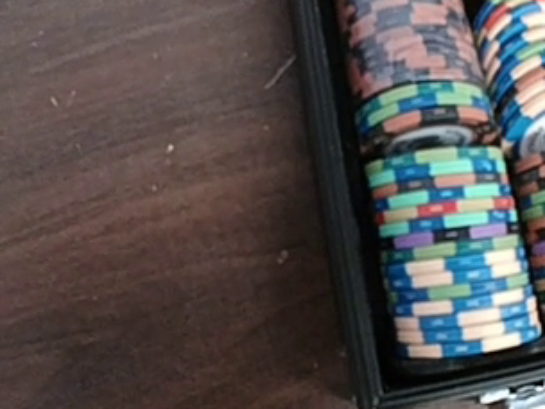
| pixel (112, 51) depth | 20 centimetres |
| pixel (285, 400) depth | 17 centimetres |
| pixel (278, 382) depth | 17 centimetres |
